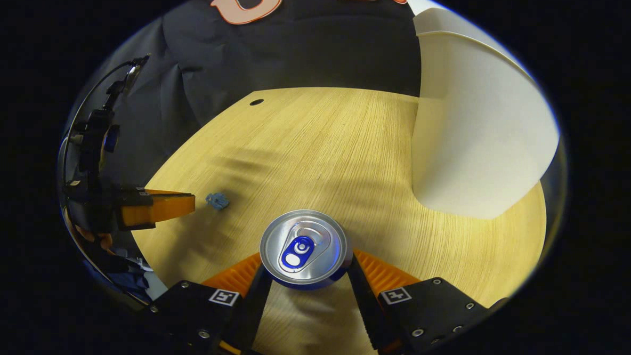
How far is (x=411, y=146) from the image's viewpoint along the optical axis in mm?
244

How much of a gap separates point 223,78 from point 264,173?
1.742ft

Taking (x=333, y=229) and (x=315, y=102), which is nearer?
(x=333, y=229)

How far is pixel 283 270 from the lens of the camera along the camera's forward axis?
0.10 meters

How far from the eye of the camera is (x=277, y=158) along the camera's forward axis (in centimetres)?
27.2

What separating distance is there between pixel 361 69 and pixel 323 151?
1.008ft

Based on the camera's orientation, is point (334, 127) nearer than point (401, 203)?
No

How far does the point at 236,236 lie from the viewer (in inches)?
7.47

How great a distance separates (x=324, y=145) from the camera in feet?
0.90

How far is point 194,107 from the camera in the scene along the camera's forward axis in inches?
20.62

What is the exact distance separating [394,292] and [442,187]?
0.13m

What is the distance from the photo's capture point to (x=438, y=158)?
125mm

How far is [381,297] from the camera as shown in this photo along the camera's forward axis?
0.06m

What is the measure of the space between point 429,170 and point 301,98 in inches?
15.31

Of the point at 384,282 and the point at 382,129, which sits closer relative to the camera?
the point at 384,282

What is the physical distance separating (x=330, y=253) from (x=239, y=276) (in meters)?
0.07

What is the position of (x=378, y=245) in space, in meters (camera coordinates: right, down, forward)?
(0.068, 0.083, 0.162)

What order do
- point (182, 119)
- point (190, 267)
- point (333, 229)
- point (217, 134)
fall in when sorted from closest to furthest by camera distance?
point (333, 229) → point (190, 267) → point (217, 134) → point (182, 119)

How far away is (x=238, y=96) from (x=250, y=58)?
190 mm

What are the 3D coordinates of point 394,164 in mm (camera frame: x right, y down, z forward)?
(114, -21, 229)

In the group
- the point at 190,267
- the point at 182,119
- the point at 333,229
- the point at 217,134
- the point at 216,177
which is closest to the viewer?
the point at 333,229

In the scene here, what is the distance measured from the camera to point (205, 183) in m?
0.26

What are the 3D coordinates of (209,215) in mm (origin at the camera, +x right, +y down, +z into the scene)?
(-161, 65, 217)
